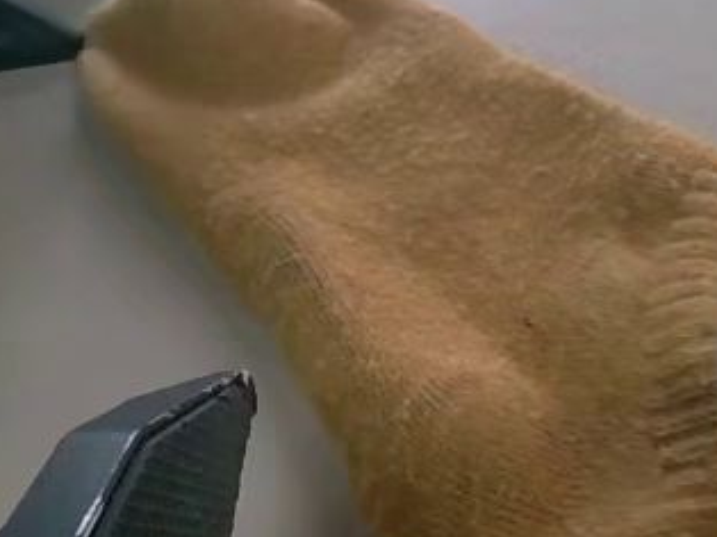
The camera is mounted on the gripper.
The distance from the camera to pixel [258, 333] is 15.9 centimetres.
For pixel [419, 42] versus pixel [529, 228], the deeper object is pixel [419, 42].
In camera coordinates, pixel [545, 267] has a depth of 13.4 centimetres.
